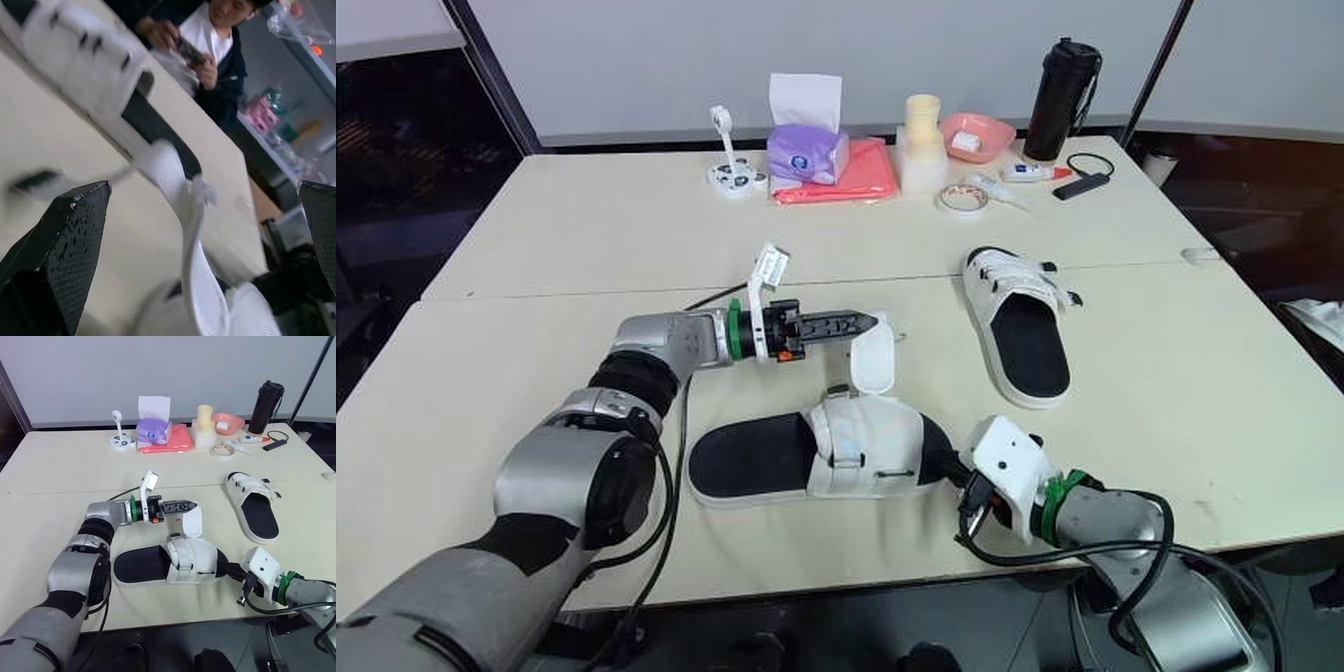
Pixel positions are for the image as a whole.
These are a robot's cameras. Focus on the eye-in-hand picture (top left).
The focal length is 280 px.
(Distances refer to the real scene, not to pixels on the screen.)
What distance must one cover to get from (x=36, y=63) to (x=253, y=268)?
33.6 centimetres

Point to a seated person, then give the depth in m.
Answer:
(207,42), 1.042 m

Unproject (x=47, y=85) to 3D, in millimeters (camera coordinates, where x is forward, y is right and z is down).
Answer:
(266, -115, -79)

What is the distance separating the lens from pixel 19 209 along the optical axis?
0.164 meters

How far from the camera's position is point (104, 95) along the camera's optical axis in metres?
0.267

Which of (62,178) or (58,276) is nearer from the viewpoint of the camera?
(58,276)

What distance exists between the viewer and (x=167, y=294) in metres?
0.196

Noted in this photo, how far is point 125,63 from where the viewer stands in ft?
0.852

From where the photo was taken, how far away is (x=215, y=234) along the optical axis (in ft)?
1.079

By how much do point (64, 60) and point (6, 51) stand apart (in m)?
0.051

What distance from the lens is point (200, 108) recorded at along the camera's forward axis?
0.709 m

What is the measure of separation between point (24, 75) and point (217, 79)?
90.7 cm

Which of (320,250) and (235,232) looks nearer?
(320,250)

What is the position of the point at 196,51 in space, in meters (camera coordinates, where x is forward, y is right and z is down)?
(0.910, 0.095, -0.386)

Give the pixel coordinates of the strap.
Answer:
(186, 211)

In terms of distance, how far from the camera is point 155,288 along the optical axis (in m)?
0.203

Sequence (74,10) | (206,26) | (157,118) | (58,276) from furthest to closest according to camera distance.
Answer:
(206,26) → (157,118) → (74,10) → (58,276)

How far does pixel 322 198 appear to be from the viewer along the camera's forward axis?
0.086 metres

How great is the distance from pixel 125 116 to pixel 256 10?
0.917 metres
